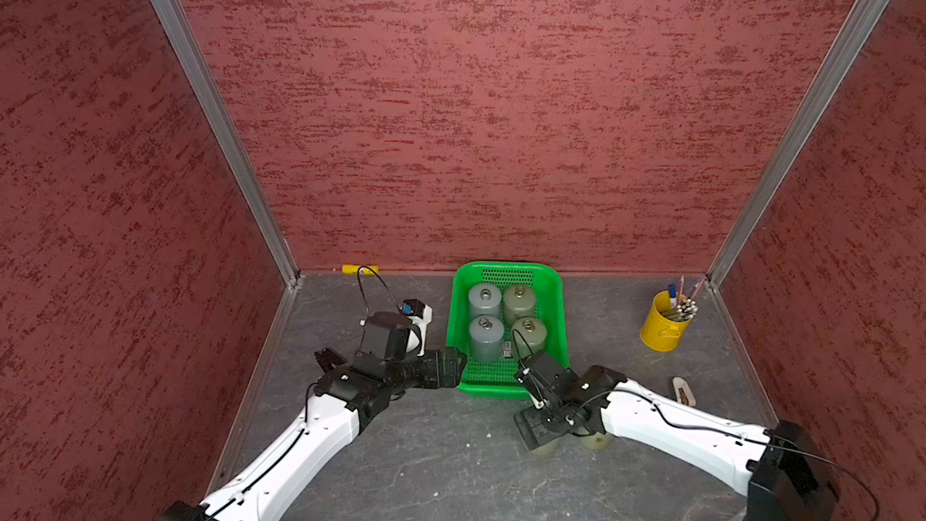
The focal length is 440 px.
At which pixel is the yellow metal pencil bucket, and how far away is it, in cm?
(659, 332), 101.8 cm
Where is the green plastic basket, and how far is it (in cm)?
(545, 279), 111.1 cm
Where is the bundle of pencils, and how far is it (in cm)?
(682, 308), 94.1 cm
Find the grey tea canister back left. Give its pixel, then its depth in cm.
(484, 299), 105.9 cm
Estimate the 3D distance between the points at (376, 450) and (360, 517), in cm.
13.0
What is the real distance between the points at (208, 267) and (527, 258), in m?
0.758
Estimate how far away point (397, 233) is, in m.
1.160
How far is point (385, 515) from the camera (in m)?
0.835
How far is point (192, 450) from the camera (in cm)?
85.7
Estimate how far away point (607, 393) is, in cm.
58.0
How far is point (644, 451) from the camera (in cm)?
91.9
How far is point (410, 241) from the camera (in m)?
1.184
